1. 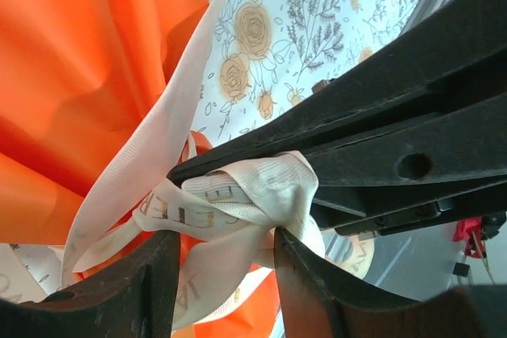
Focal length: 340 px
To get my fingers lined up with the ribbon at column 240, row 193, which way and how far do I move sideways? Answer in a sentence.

I'd say 0.5 cm to the right.

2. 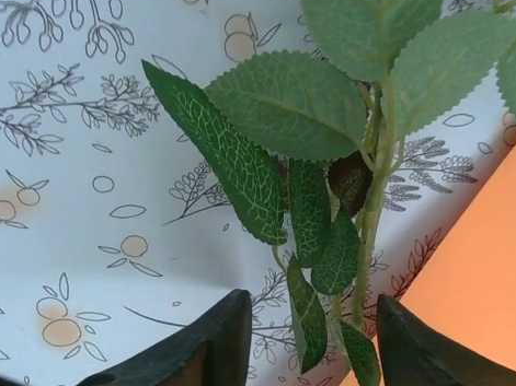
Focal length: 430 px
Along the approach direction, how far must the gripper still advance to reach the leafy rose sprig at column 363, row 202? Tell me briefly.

Approx. 1.4 cm.

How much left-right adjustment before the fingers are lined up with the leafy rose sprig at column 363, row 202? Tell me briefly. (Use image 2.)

Should be 1.5 cm to the right.

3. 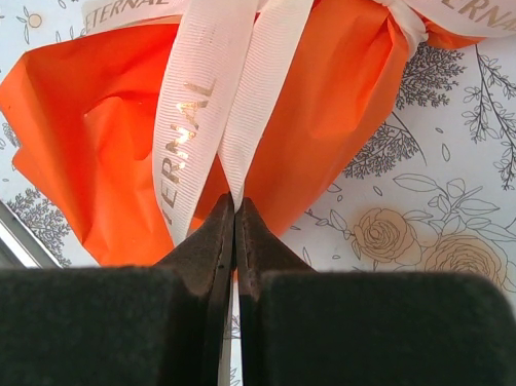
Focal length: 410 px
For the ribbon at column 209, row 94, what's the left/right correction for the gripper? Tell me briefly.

0.8 cm to the left.

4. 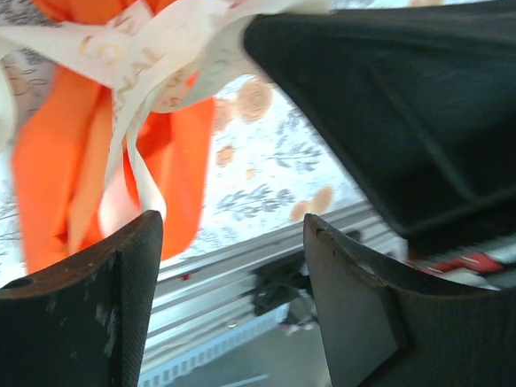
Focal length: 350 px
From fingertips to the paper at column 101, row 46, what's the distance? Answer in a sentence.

That's about 9.7 cm.

